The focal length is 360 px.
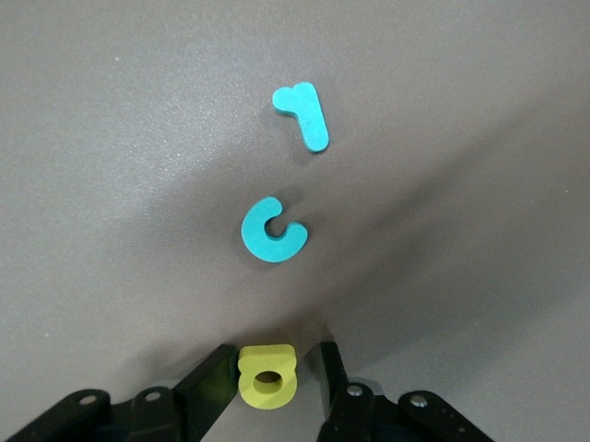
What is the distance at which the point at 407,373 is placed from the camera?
0.160 m

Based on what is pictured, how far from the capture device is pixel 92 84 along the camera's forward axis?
132mm

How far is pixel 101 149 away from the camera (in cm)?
13.5

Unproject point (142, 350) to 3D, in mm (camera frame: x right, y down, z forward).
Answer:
(-64, 52, 147)

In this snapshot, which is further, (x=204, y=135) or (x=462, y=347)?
(x=462, y=347)

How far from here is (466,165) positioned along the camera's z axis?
14.9 cm

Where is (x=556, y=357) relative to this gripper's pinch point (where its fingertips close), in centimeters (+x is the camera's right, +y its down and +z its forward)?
(13.1, 0.0, 0.1)

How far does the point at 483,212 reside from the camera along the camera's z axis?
0.501 ft

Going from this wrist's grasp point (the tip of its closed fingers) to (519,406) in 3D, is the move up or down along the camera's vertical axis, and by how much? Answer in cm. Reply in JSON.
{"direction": "down", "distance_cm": 2.4}

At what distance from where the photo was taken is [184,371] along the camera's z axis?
5.91 inches

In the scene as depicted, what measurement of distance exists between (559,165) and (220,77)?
147mm

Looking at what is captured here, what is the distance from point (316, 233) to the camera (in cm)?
14.8

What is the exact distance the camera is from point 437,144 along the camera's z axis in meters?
0.147

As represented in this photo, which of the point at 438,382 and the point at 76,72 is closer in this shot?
the point at 76,72

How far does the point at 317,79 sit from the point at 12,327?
15.6cm

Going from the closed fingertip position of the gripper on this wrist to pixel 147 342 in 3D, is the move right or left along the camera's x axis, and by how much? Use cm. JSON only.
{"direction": "left", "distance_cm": 5.2}

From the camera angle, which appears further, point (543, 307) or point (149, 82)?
point (543, 307)

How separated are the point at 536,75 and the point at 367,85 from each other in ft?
0.236

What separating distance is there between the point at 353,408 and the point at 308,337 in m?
0.050

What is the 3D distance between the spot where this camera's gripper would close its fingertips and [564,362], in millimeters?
136

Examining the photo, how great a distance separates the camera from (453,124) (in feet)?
0.481

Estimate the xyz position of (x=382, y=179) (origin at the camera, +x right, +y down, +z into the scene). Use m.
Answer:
(0.035, -0.019, 0.147)

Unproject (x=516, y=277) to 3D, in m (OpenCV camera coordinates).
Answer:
(0.098, 0.024, 0.158)

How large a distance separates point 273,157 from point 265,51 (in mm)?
41

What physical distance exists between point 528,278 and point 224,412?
147mm
